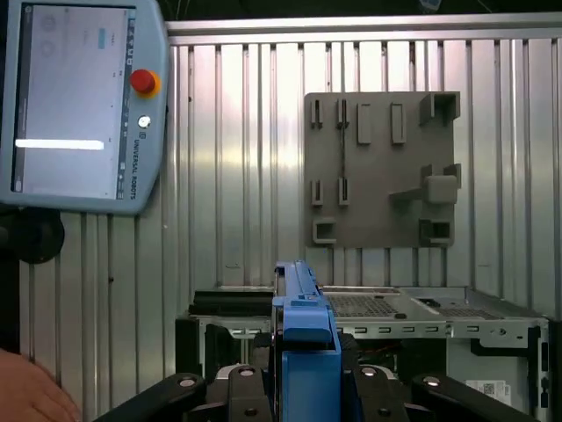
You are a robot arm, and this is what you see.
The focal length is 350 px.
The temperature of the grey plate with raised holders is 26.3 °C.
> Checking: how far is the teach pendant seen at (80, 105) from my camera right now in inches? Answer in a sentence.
I'd say 19 inches.
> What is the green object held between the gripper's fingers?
The object between the gripper's fingers is blue, not green.
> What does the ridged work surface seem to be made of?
Metal, likely aluminium
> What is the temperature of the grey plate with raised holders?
26.3 °C
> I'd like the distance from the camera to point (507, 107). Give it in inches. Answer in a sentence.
It's about 19 inches away.
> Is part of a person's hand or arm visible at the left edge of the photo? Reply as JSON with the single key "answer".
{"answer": "yes"}
